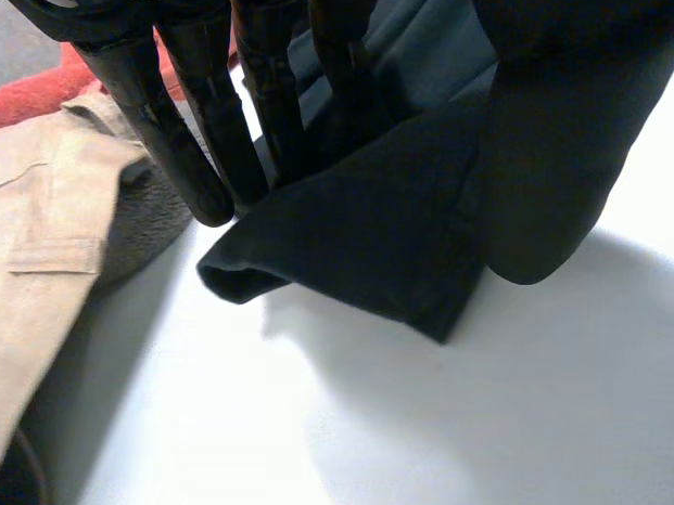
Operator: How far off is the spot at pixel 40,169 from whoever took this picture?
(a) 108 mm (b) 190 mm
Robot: b
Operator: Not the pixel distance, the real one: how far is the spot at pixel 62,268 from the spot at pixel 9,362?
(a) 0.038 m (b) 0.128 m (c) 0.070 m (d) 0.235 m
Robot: a
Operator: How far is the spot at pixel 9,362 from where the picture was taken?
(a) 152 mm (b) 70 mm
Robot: a
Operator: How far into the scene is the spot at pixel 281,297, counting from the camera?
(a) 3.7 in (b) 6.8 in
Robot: b
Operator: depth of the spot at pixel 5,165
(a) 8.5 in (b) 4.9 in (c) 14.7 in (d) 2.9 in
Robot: a
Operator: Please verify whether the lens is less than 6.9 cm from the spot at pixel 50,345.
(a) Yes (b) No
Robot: b
